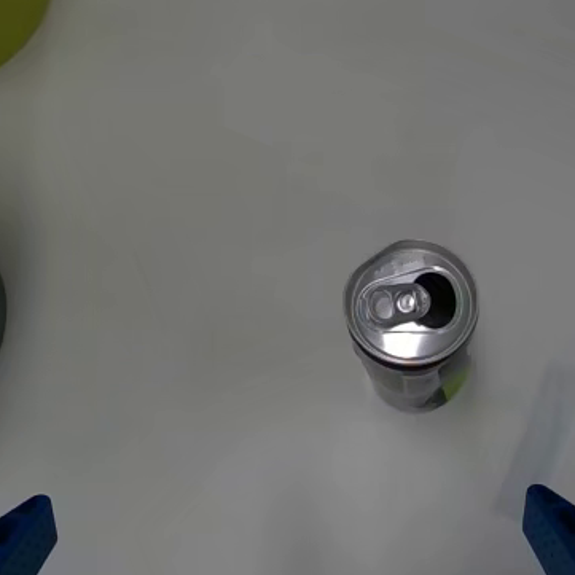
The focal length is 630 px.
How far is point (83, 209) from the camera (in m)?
0.42
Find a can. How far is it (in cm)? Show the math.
Position in the image: (410, 327)
Edge pixels: (348, 326), (475, 326)
Size in pixels = 475 − 348 = 127 px
Actual size ≈ 4.9 cm
Distance = focal length × actual size ÷ size in pixels = 630 × 4.9 ÷ 127 = 24.3 cm
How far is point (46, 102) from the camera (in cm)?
45.4
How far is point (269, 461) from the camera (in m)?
0.34
